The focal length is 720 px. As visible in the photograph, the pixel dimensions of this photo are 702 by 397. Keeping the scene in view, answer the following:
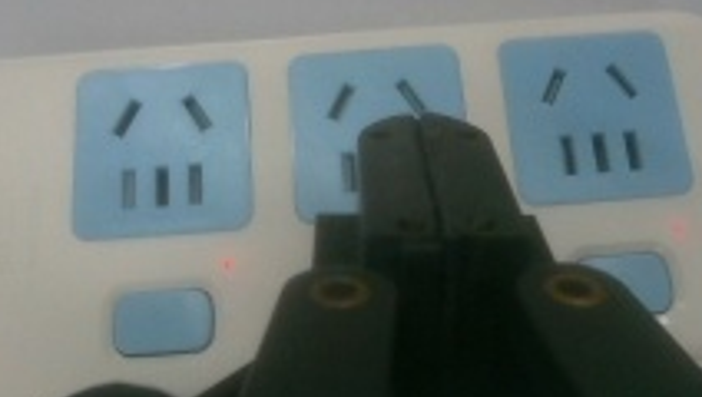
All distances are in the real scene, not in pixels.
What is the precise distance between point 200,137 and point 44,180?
31 mm

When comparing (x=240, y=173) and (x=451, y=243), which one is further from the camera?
(x=240, y=173)

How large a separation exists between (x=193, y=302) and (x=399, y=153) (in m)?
0.054

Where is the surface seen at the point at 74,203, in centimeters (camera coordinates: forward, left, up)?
(13.6, 5.2, -0.1)

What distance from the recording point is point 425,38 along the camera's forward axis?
143 mm

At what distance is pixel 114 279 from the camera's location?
13.4cm

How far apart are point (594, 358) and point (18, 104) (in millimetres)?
121

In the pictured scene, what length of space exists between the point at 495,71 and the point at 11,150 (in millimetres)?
95

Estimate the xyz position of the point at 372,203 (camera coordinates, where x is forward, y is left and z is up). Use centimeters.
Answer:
(8.8, -0.3, 0.0)

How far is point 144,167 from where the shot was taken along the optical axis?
0.138 metres

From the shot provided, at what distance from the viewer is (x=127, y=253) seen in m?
0.135

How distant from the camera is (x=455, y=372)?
0.273ft

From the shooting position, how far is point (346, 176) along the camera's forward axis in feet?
0.449

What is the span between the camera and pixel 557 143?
0.138m

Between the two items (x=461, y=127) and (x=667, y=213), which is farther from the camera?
(x=667, y=213)

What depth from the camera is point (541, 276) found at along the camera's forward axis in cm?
7.4

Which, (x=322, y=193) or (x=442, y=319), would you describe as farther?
(x=322, y=193)

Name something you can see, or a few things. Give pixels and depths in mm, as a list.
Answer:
- strip (1, 226): 136 mm
